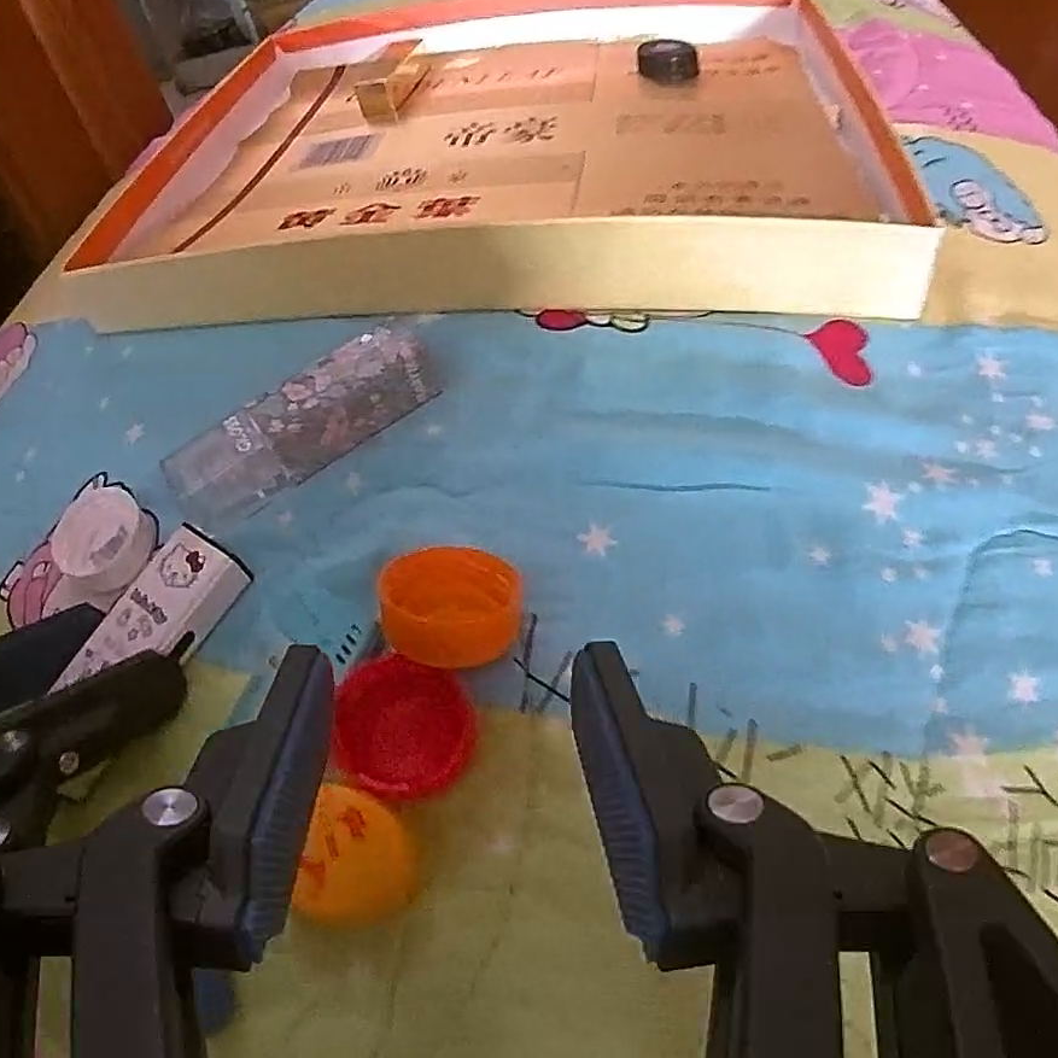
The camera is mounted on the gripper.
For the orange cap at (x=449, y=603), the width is 30 mm.
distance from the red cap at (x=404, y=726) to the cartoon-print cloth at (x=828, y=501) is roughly 110 mm
